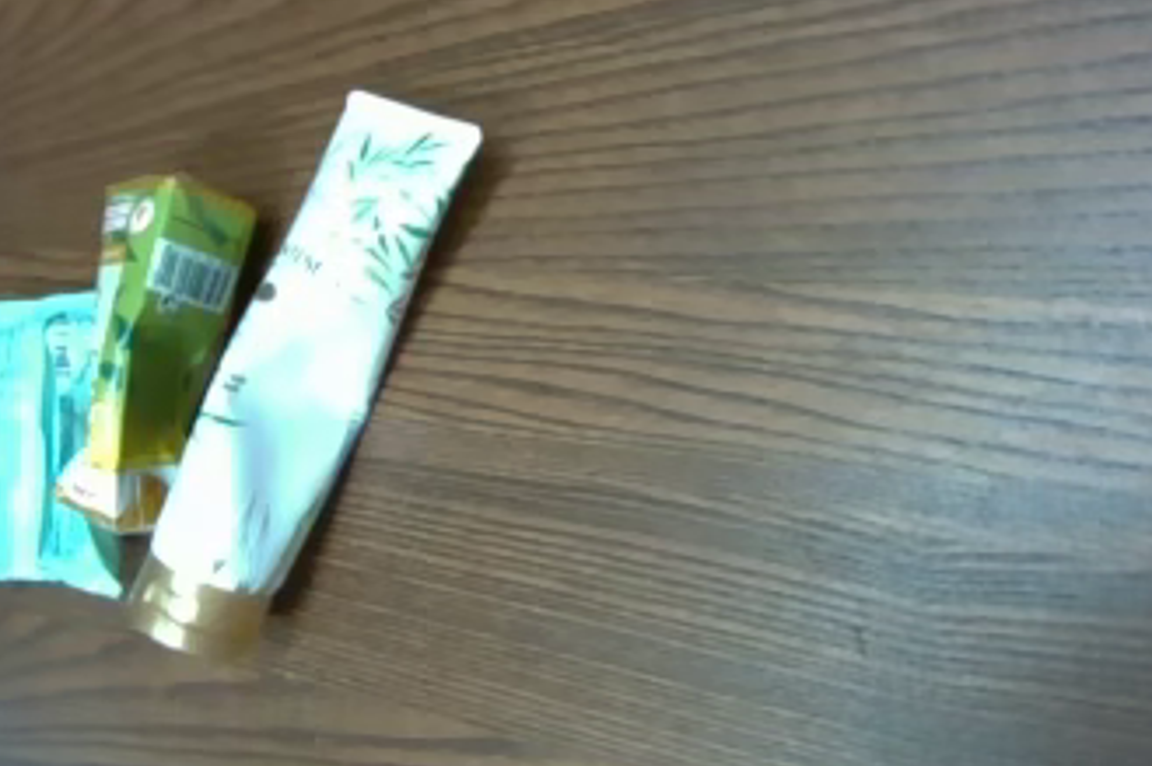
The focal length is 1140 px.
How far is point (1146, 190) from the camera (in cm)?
31.8
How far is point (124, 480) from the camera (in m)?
0.414
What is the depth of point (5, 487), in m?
0.474
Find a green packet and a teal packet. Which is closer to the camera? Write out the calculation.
Green packet: at (183, 222), depth ≈ 42.1 cm
Teal packet: at (36, 543), depth ≈ 46.6 cm
Comparison: 42.1 < 46.6
Answer: green packet
